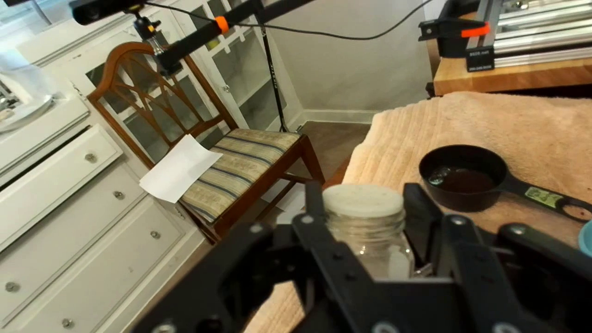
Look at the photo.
**What is the direct line distance between the spot at (3,143) and the spot at (164,170)? (in meters) Roughly is fine.**
0.5 m

**How far does the camera sit from the spot at (502,80)? (in meters) Roughly is fine.**
0.5 m

**How far is the spot at (338,144) away from the spot at (120,74)? (in meters) Roughly is fine.**
1.1 m

**the spot at (164,170) or the spot at (3,143) nearer to camera**
the spot at (3,143)

